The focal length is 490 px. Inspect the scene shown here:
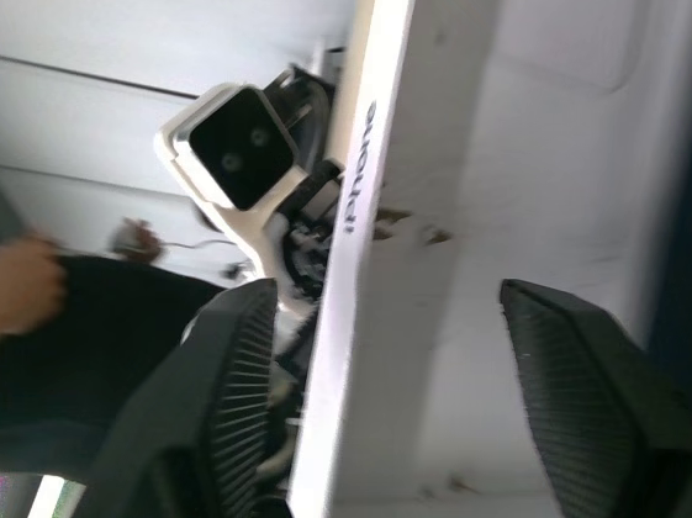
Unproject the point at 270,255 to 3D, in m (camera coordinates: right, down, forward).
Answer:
(-0.034, -0.001, 0.220)

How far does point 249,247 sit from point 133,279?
85.7 centimetres

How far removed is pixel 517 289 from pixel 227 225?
0.150 meters

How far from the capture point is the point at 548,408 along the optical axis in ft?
0.266

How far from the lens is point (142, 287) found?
98.6 cm

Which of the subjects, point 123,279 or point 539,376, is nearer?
point 539,376

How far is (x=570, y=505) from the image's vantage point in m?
0.073

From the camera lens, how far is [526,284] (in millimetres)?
96

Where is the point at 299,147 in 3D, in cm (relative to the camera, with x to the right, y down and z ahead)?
(-2.1, -5.1, 22.2)

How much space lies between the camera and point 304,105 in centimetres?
24.2

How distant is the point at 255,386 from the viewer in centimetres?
7.9

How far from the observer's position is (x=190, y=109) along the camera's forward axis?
20.6 cm

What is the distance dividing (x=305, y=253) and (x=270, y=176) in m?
0.037

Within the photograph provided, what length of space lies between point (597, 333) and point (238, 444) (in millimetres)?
55

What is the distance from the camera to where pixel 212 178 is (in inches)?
7.93

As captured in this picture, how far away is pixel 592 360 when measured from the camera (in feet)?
0.224

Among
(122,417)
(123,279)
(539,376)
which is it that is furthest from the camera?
(123,279)

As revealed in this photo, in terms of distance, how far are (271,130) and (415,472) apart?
0.149 metres

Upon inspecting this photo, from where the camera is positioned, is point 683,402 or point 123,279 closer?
point 683,402

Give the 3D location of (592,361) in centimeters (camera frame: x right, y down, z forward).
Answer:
(3.5, 1.4, 6.8)

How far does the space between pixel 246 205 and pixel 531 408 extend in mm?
153

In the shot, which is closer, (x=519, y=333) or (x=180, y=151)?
(x=519, y=333)

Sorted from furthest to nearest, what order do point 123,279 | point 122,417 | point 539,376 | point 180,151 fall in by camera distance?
point 123,279, point 180,151, point 539,376, point 122,417
